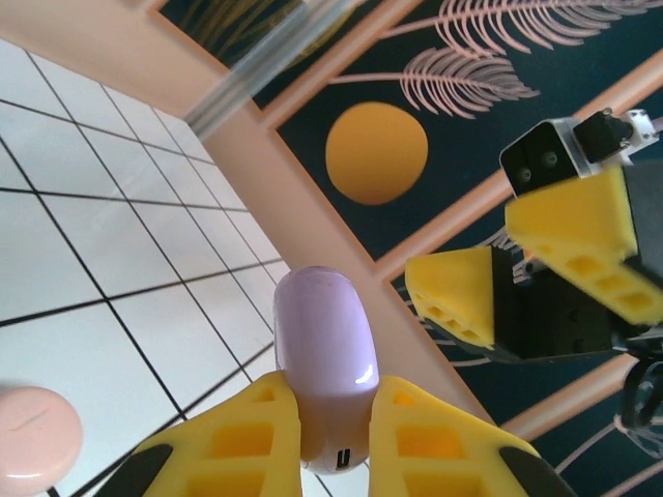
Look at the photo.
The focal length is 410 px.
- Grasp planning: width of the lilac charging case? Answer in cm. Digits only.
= 1.9
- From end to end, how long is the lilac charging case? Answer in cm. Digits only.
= 4.4
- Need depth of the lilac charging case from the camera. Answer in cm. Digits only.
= 8.0
